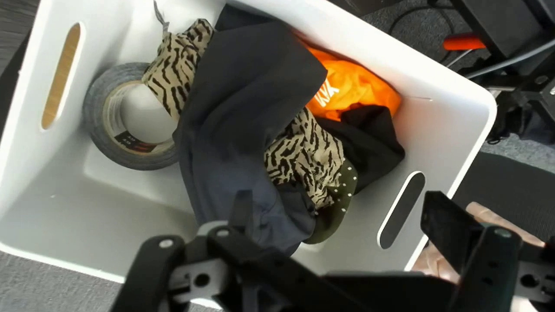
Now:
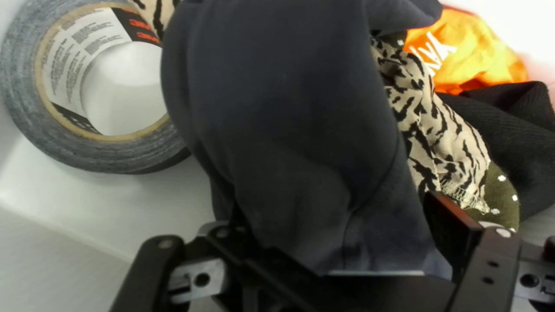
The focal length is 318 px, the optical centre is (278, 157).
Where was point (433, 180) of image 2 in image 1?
[309, 174]
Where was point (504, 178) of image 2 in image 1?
[350, 168]
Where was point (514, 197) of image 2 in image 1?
[354, 178]
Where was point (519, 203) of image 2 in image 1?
[357, 181]
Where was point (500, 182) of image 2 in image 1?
[348, 170]
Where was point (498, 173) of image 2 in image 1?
[348, 166]
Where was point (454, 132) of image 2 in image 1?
[323, 149]
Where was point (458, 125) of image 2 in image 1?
[327, 143]
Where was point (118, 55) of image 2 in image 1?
[138, 90]
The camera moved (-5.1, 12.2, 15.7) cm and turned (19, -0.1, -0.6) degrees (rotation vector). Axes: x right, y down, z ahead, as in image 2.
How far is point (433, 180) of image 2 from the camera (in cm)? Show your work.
Same point in image 1: (309, 174)
Lens distortion: small
Without the rotation = (309, 174) rotated by (-19, 0.1, 0.6) degrees = (311, 286)
Disparity in x = 311 − 433 = -122 px
Pixels from centre = 311 − 278 = 33 px
Depth = (focal length × move right − pixels from centre × move ahead) ÷ disparity = (318 × (-5.1) − 33 × 15.7) ÷ (-122) = (-1621.8 − 518.1) ÷ (-122) = -2139.9 ÷ (-122) = 17.5 cm
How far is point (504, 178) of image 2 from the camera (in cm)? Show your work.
Same point in image 1: (350, 168)
Lens distortion: small
Without the rotation = (350, 168) rotated by (-19, 0.1, 0.6) degrees = (355, 280)
Disparity in x = 355 − 504 = -149 px
Pixels from centre = 355 − 278 = 77 px
Depth = (focal length × move right − pixels from centre × move ahead) ÷ disparity = (318 × (-5.1) − 77 × 15.7) ÷ (-149) = (-1621.8 − 1208.9) ÷ (-149) = -2830.7 ÷ (-149) = 19.0 cm
